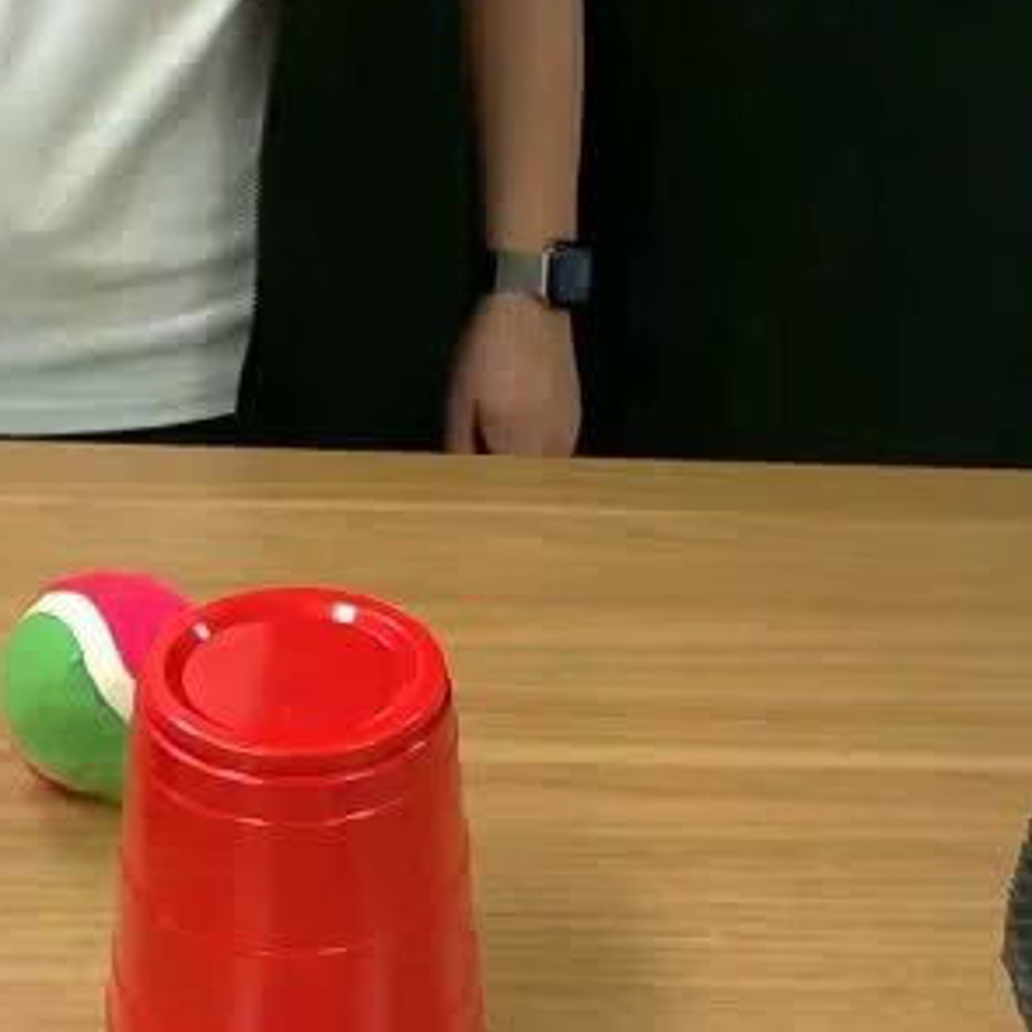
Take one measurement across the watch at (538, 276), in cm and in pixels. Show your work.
Physical span ≈ 5.1 cm
Endpoints: (491, 276), (589, 276)
Span in the image = 589 − 491 = 98 px
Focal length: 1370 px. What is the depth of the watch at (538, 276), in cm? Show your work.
Depth = focal length × physical span / span in the image = 1370 × 5.1 / 98 = 71.3 cm
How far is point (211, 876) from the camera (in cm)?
24.1
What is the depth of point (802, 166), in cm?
87.2
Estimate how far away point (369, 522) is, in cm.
58.6
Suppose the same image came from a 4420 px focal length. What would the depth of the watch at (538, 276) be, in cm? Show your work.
Depth = focal length × physical span / span in the image = 4420 × 5.1 / 98 = 230.0 cm
